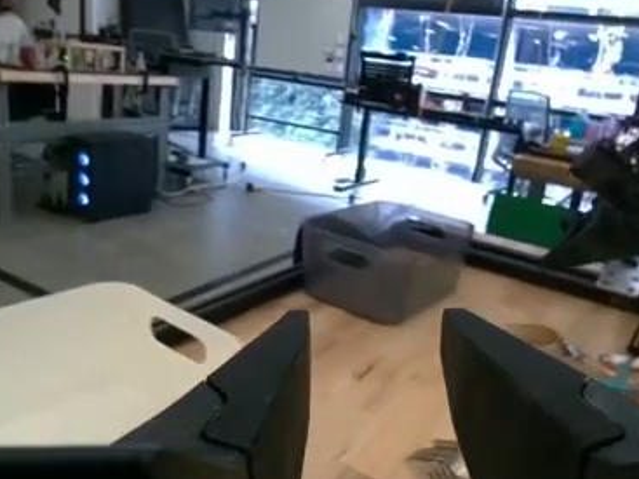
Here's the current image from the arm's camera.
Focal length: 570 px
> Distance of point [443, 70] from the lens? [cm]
I'd estimate 425.3 cm.
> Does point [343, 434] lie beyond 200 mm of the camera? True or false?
True
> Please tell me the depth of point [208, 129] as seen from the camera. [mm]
Somewhere near 4561 mm.
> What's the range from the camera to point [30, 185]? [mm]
Around 3560 mm.
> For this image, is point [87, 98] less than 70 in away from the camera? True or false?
False
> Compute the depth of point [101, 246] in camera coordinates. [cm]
It's roughly 296.5 cm from the lens.
